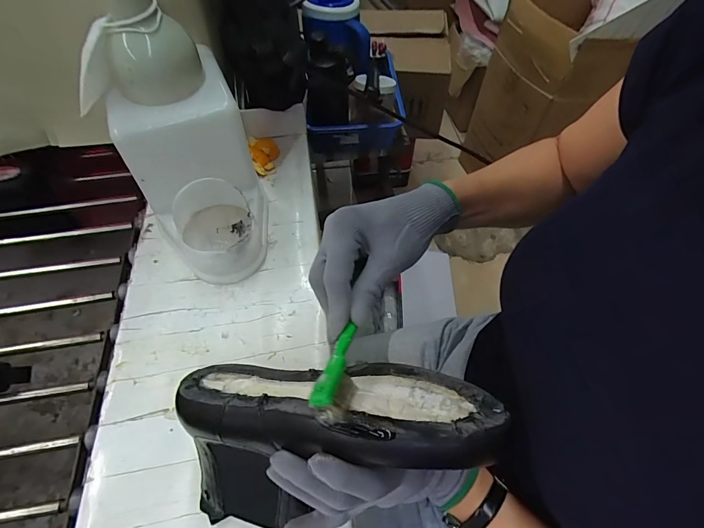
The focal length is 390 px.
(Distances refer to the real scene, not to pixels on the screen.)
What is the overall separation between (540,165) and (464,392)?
0.773ft

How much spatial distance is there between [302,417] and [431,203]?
0.182m

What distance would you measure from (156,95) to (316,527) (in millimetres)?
438

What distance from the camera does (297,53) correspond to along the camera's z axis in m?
0.540

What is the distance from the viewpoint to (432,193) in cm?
31.7

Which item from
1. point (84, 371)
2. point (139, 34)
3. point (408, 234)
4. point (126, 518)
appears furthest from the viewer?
point (84, 371)

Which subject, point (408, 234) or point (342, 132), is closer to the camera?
point (408, 234)

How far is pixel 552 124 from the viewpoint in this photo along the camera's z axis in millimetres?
1238

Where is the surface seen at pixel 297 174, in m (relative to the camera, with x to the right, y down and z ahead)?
(-0.081, -0.133, 0.578)

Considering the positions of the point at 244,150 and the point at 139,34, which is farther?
the point at 244,150

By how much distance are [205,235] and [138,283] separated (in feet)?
0.333

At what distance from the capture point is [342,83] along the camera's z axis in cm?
76.6

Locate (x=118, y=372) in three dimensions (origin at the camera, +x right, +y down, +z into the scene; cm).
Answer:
(-24.4, 11.4, 40.7)

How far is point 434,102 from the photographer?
3.826ft

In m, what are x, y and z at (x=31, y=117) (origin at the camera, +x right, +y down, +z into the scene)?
(-0.427, -0.195, 0.517)

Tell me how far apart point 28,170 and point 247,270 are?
1.222ft

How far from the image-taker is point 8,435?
558mm

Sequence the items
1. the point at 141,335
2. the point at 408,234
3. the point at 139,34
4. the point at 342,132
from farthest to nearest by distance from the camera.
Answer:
1. the point at 342,132
2. the point at 141,335
3. the point at 139,34
4. the point at 408,234

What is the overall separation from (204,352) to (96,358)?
1.054 ft

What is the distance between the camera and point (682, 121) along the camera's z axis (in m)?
0.215

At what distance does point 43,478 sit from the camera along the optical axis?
51.7 cm

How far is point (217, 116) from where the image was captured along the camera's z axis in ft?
1.367

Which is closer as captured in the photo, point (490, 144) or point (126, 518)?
point (126, 518)
